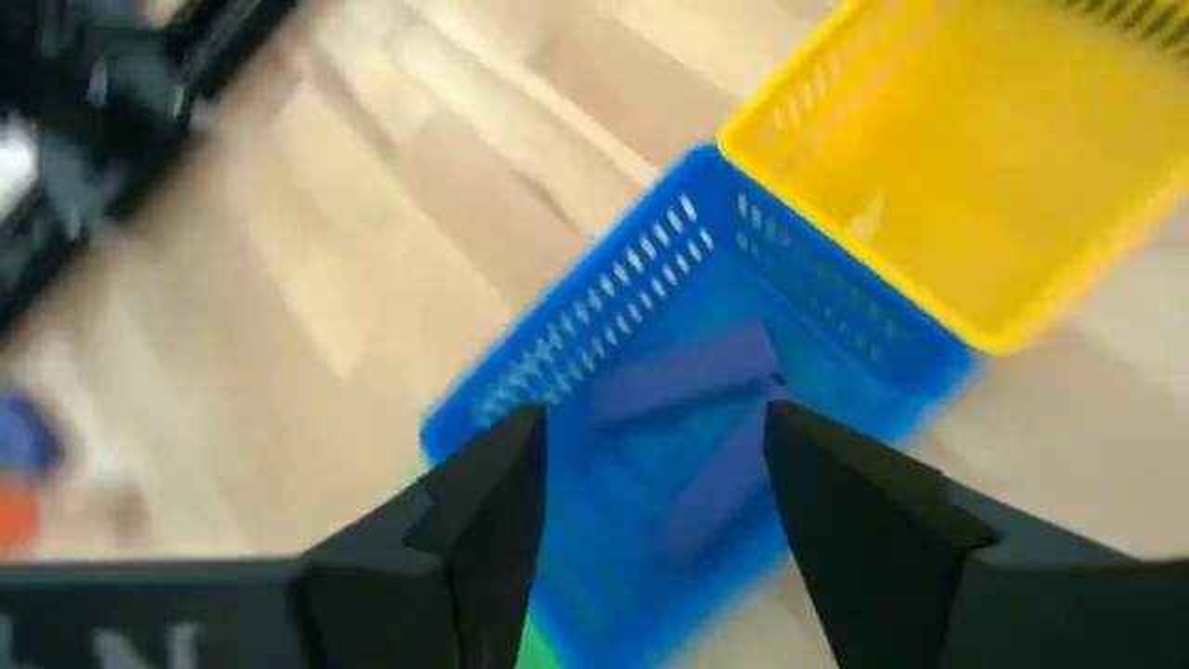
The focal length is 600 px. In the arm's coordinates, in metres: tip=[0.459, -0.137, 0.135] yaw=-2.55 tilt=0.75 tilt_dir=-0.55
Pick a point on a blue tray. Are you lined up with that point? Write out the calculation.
Blue tray: at (614, 296)
Going straight down, the gripper lands at: (745, 477)
Error right in the picture ≈ -0.043 m
Error up in the picture ≈ 0.069 m
Picture right, in the arm's axes = (cos(yaw), sin(yaw)) = (cos(-2.55), sin(-2.55)) = (-0.830, -0.558)
Picture up, in the arm's axes = (-sin(yaw), cos(yaw)) = (0.558, -0.830)
Move = error right × picture right + error up × picture up = -0.043 × (-0.830, -0.558) + 0.069 × (0.558, -0.830) = (0.074, -0.033) m
Goal = tip + move = (0.459, -0.137) + (0.074, -0.033) = (0.533, -0.170) m
Length of the move = √(0.074² + (-0.033)²) = 0.081 m
Lined up (within 0.02 m)? 0.081 ≥ 0.02, so no
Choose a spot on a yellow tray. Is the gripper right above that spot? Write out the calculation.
Yellow tray: at (1006, 168)
Going straight down, the gripper lands at: (745, 477)
Error right in the picture ≈ 0.105 m
Error up in the picture ≈ 0.111 m
Picture right, in the arm's axes = (cos(yaw), sin(yaw)) = (cos(-2.55), sin(-2.55)) = (-0.830, -0.558)
Picture up, in the arm's axes = (-sin(yaw), cos(yaw)) = (0.558, -0.830)
Move = error right × picture right + error up × picture up = 0.105 × (-0.830, -0.558) + 0.111 × (0.558, -0.830) = (-0.025, -0.151) m
Goal = tip + move = (0.459, -0.137) + (-0.025, -0.151) = (0.434, -0.288) m
Length of the move = √((-0.025)² + (-0.151)²) = 0.153 m
Lined up (within 0.02 m)? 0.153 ≥ 0.02, so no
